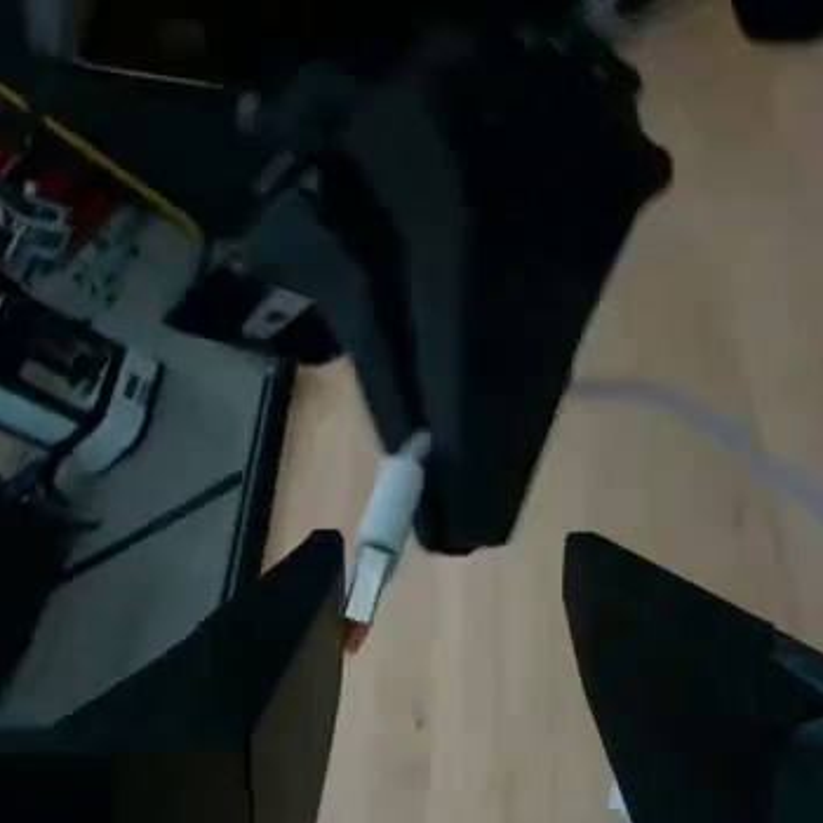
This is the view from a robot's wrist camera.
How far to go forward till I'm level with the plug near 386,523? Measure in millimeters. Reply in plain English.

The fingertips would draw level with the plug near 386,523 after a forward move of 8 mm.

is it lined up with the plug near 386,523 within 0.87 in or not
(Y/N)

Y

